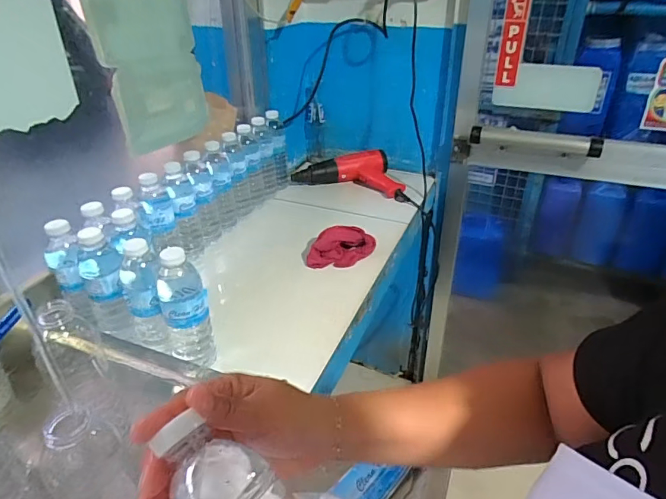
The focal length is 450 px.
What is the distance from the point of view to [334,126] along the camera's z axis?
1.34m

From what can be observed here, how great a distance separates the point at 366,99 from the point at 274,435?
1.15 m

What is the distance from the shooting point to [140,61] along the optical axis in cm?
78.6

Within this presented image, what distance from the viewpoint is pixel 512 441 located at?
361 mm

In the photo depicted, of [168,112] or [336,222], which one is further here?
[336,222]

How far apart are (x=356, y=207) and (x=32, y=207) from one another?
0.68 meters

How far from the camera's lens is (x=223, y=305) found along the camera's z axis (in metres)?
1.09

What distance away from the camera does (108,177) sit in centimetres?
78.6

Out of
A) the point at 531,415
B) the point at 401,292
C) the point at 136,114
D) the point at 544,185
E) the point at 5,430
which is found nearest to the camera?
the point at 531,415

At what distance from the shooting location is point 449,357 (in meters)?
1.93

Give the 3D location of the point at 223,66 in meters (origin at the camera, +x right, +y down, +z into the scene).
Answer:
(-0.286, -0.482, 1.193)

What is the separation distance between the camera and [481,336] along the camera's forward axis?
2023 mm

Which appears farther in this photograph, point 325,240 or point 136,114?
point 325,240

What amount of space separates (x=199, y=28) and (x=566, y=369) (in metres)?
1.15

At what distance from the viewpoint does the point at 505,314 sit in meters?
2.09

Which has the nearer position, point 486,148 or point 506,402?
point 506,402

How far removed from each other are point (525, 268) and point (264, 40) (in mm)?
1627

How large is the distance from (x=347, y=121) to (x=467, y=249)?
3.176 ft

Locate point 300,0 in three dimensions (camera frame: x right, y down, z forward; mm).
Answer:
(-82, -640, 1167)

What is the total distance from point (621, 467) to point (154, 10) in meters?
0.88

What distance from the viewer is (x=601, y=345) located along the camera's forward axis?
1.089 feet

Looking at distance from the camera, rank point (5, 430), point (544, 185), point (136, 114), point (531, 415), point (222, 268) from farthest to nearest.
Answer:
point (544, 185), point (222, 268), point (136, 114), point (5, 430), point (531, 415)

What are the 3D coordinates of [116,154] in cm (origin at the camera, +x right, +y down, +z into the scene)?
(-37.8, -16.7, 79.8)
